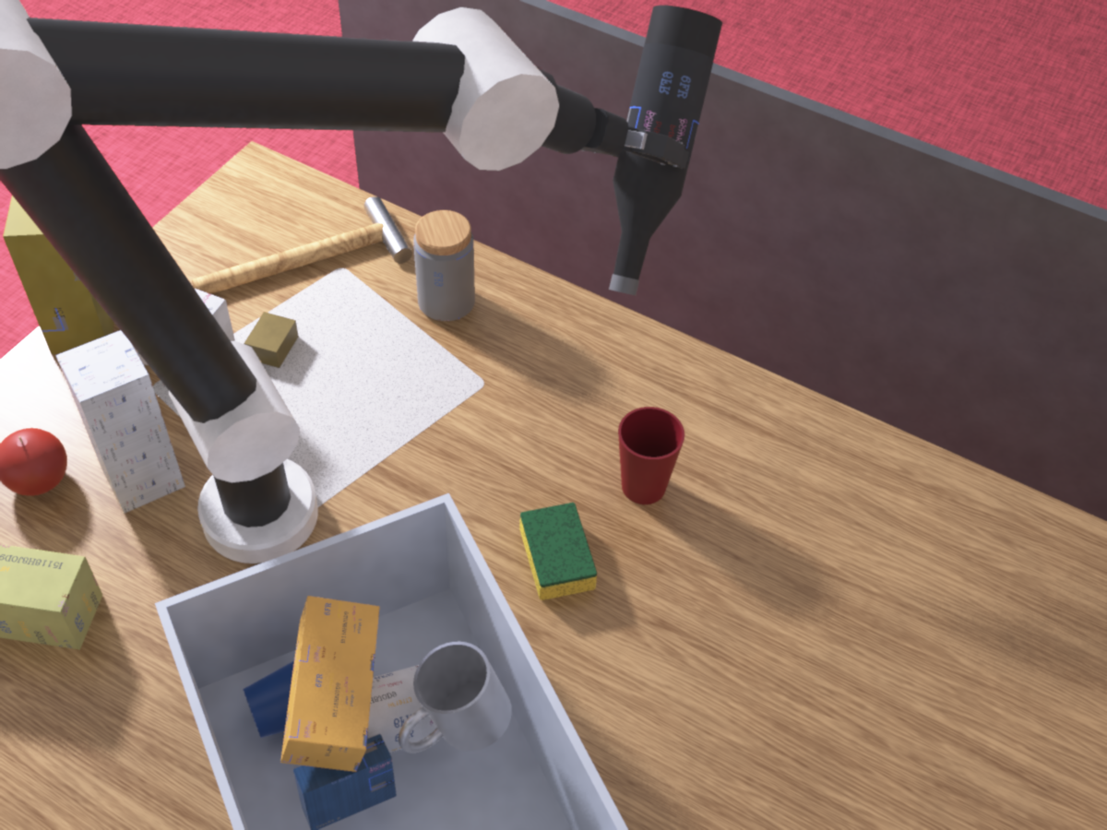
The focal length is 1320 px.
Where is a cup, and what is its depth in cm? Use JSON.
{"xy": [650, 441], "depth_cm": 152.7}
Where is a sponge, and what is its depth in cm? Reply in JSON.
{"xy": [557, 551], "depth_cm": 145.1}
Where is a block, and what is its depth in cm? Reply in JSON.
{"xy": [272, 338], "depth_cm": 163.5}
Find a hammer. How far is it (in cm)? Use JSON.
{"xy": [315, 252], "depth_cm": 174.4}
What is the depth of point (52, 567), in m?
1.367
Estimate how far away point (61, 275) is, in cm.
154.5
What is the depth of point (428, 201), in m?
2.189
